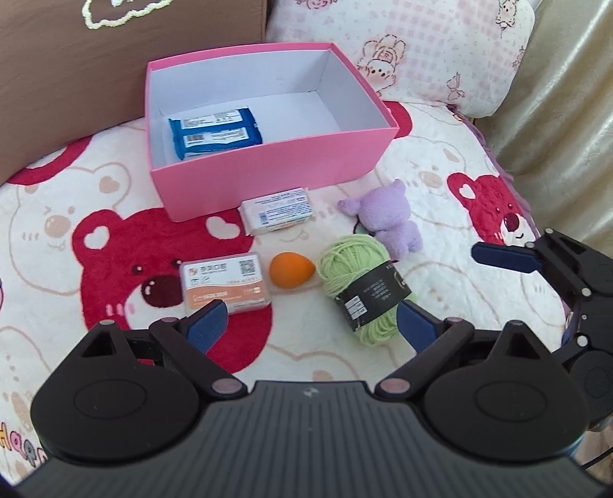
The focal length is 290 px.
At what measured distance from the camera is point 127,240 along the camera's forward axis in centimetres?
30.1

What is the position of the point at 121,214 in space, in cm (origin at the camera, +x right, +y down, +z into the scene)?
(-24.2, -2.8, 31.3)

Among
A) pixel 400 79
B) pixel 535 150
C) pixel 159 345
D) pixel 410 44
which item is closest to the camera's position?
pixel 159 345

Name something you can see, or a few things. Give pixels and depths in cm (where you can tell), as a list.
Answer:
- blue packet [216,136]: 37.1 cm
- open pink box [268,168]: 30.3 cm
- orange egg-shaped sponge [290,269]: 30.8 cm
- purple plush [386,221]: 35.6 cm
- green yarn ball [359,283]: 27.6 cm
- orange-labelled clear case [223,282]

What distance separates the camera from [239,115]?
397 mm

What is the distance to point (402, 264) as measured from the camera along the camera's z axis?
0.368 m

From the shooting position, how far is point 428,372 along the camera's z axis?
0.065 meters

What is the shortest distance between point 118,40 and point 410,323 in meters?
0.446

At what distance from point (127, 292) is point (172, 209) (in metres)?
0.111

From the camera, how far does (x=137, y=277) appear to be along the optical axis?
28.6 cm

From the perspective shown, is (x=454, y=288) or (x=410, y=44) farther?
(x=410, y=44)

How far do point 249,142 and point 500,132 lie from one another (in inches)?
32.50

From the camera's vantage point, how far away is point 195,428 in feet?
0.145

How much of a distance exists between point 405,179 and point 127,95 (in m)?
0.454

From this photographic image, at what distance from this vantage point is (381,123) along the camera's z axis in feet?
1.158

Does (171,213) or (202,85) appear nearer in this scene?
(171,213)

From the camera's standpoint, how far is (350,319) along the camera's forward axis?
286 millimetres

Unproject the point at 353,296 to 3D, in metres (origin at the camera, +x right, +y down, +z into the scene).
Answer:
(0.045, 0.060, 0.279)
